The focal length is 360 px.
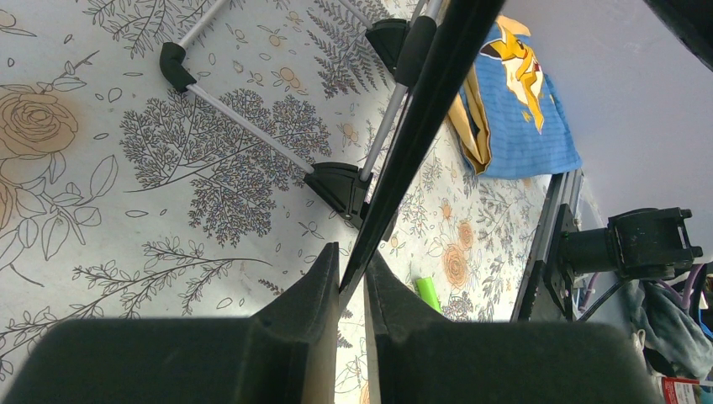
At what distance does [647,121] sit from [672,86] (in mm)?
68

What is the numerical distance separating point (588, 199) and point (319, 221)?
0.742m

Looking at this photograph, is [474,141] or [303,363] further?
[474,141]

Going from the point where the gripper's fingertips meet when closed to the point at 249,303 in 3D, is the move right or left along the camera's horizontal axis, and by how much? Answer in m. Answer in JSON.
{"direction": "left", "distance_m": 0.055}

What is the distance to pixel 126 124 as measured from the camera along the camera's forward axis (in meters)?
0.168

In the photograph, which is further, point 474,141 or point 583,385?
point 474,141

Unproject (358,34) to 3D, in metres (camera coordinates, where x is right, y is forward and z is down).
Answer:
(0.000, 0.314, -0.150)

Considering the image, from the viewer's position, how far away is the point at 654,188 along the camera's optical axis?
0.727m

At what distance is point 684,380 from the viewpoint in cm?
72.2

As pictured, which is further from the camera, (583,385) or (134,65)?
(134,65)

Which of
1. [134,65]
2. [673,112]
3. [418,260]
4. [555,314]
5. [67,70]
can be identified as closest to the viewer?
[67,70]

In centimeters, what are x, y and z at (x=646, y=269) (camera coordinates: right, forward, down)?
(36.2, 44.8, 8.0)

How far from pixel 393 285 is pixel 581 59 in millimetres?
764

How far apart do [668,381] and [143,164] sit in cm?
96.2

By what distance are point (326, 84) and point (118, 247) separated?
0.178 metres

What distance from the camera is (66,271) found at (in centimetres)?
14.1

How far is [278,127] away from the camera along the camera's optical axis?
23.0 centimetres

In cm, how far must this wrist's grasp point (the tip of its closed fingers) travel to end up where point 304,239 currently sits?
8.1

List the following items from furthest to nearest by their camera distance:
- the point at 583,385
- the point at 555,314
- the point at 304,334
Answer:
the point at 555,314 > the point at 304,334 > the point at 583,385

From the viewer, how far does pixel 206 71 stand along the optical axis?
20.3 cm

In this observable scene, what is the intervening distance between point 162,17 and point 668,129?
828 mm

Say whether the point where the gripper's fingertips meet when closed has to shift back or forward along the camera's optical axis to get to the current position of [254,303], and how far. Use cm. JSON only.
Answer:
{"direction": "forward", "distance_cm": 4.3}

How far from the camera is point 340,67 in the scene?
0.287 metres

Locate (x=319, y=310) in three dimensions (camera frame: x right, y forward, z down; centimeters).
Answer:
(-0.9, 8.0, 2.3)

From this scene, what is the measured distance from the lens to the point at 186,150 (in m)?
0.185

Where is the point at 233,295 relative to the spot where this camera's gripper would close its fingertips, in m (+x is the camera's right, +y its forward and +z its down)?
(-0.062, 0.036, 0.027)

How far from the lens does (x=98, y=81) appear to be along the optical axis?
0.163 metres
